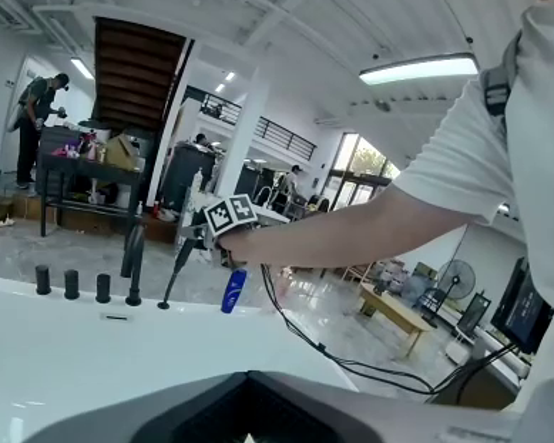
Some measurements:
Q: Which is the more faraway one, the spot at pixel [388, 361] or the blue bottle at [231, 289]?
A: spot at pixel [388, 361]
Q: How far from the camera would you say the spot at pixel [153, 359] is? Measure in feet. Number only.
A: 1.4
Q: Between the spot at pixel [96, 198] and the spot at pixel [248, 361], which is further from where the shot was taken?
A: spot at pixel [96, 198]
Q: Depth reading at the spot at pixel [43, 261]? Measure in feet. Number only.
A: 3.9
Q: Is it more than 4.8 ft from the camera to the spot at pixel [150, 113]? (Y/N)
A: Y.
Q: Where along the depth axis is the spot at pixel [362, 361], counting from the camera? Measure in feet. Number only.
A: 5.8
Q: Estimate the true distance between the blue bottle at [231, 289] and the spot at pixel [153, 359]. Measure in feet. Number only.
A: 1.2
